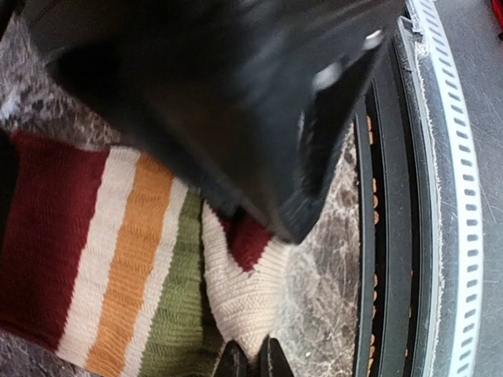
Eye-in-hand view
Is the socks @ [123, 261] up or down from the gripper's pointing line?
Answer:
up
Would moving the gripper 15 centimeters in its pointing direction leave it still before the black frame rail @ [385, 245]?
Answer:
no
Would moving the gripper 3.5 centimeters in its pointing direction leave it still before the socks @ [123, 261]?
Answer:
no
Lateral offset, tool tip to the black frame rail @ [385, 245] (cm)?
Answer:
7.3 centimeters right
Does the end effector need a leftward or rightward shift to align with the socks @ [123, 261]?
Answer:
left
